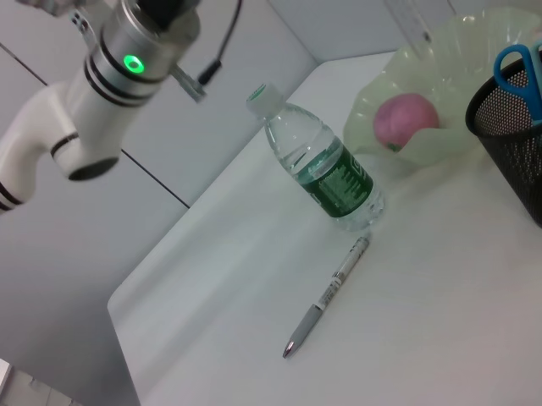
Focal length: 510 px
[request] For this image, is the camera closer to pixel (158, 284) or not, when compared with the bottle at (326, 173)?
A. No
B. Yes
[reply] A.
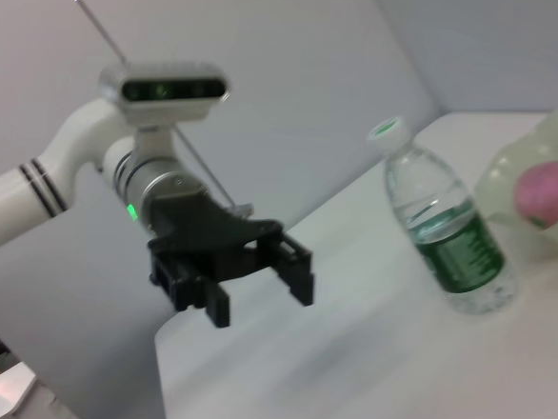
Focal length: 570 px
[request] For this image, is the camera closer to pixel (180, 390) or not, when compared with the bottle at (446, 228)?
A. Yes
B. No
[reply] B.
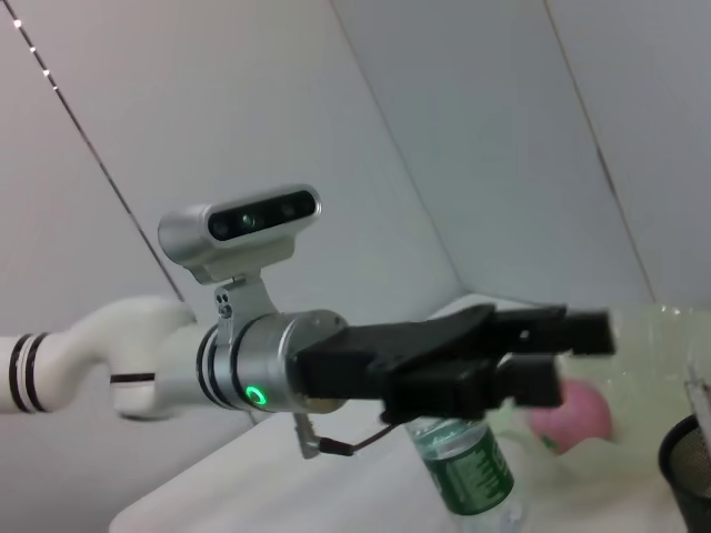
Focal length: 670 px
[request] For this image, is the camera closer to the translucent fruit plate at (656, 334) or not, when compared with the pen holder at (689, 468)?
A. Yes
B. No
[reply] B.
